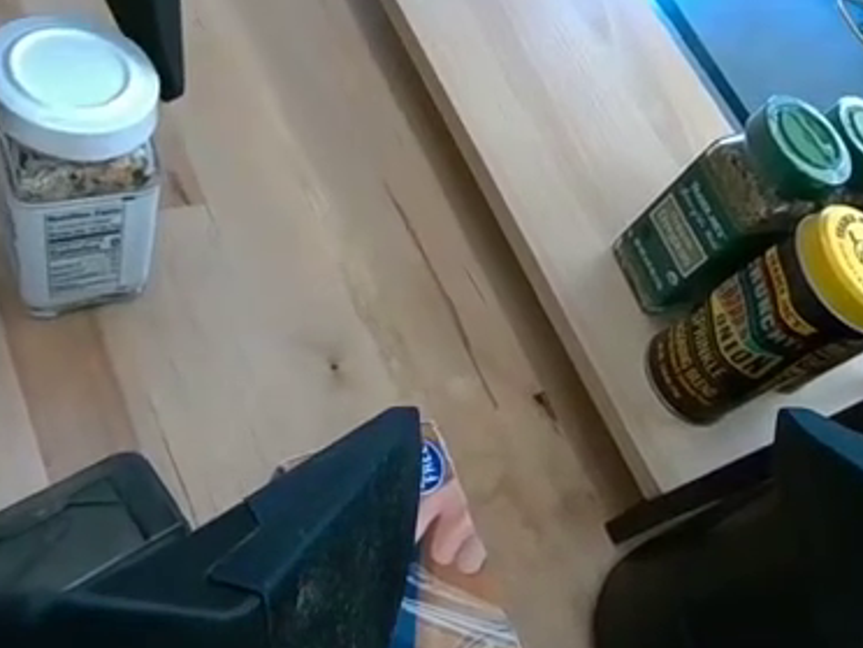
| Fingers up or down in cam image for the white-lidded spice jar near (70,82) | Up |
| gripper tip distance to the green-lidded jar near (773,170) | 216 millimeters |
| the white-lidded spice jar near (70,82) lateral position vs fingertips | Left by 141 millimeters |
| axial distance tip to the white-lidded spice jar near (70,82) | 125 millimeters |
